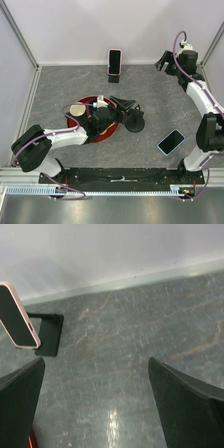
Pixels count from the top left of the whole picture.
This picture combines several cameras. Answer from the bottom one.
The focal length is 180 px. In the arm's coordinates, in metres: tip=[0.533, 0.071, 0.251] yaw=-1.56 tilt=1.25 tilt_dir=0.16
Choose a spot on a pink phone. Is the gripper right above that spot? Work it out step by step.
Pink phone: pixel (11, 315)
Spot straight below the gripper: (148, 385)
Gap right in the picture ~ -0.236 m
Gap up in the picture ~ 0.139 m
Picture right, in the arm's axes = (cos(yaw), sin(yaw)) = (cos(-1.56), sin(-1.56)) = (0.011, -1.000)
Picture up, in the arm's axes = (-sin(yaw), cos(yaw)) = (1.000, 0.011)
Move = gap right * picture right + gap up * picture up = -0.236 * (0.011, -1.000) + 0.139 * (1.000, 0.011) = (0.136, 0.238) m
New position = tip + move = (0.533, 0.071) + (0.136, 0.238) = (0.669, 0.309) m
Distance to move = sqrt(0.136**2 + 0.238**2) = 0.274 m
Lined up (within 0.02 m)? 0.274 >= 0.02, so no
